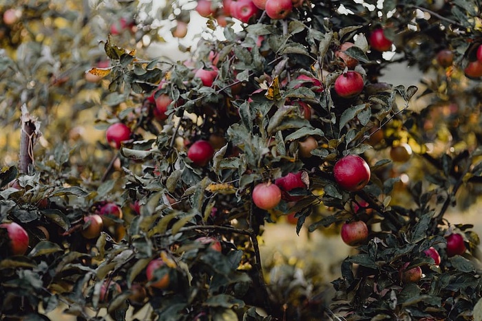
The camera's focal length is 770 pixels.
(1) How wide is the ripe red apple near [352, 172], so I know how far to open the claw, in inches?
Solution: 2.8 in.
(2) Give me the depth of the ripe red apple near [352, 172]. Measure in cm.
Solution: 147.7 cm.
